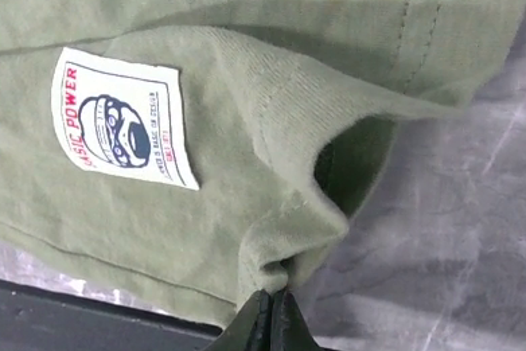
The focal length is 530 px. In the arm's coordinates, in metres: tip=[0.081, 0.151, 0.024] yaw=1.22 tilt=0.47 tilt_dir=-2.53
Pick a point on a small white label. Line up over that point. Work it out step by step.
Small white label: pixel (115, 109)
Going straight down, the gripper lands at: (294, 272)
Error right in the picture ≈ -0.050 m
Error up in the picture ≈ 0.047 m
Picture right, in the arm's axes = (cos(yaw), sin(yaw)) = (cos(1.22), sin(1.22)) = (0.344, 0.939)
Picture up, in the arm's axes = (-sin(yaw), cos(yaw)) = (-0.939, 0.344)
Move = error right × picture right + error up × picture up = -0.050 × (0.344, 0.939) + 0.047 × (-0.939, 0.344) = (-0.061, -0.031) m
Goal = tip + move = (0.081, 0.151) + (-0.061, -0.031) = (0.020, 0.120) m
Length of the move = √((-0.061)² + (-0.031)²) = 0.068 m
Lined up before moving (within 0.02 m)? 0.068 ≥ 0.02, so no
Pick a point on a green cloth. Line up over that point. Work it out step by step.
Green cloth: pixel (312, 32)
Going straight down, the gripper lands at: (294, 272)
Error right in the picture ≈ 0.005 m
Error up in the picture ≈ 0.070 m
Picture right, in the arm's axes = (cos(yaw), sin(yaw)) = (cos(1.22), sin(1.22)) = (0.344, 0.939)
Picture up, in the arm's axes = (-sin(yaw), cos(yaw)) = (-0.939, 0.344)
Move = error right × picture right + error up × picture up = 0.005 × (0.344, 0.939) + 0.070 × (-0.939, 0.344) = (-0.064, 0.029) m
Goal = tip + move = (0.081, 0.151) + (-0.064, 0.029) = (0.017, 0.180) m
Length of the move = √((-0.064)² + 0.029²) = 0.070 m
Lined up before moving (within 0.02 m)? 0.070 ≥ 0.02, so no
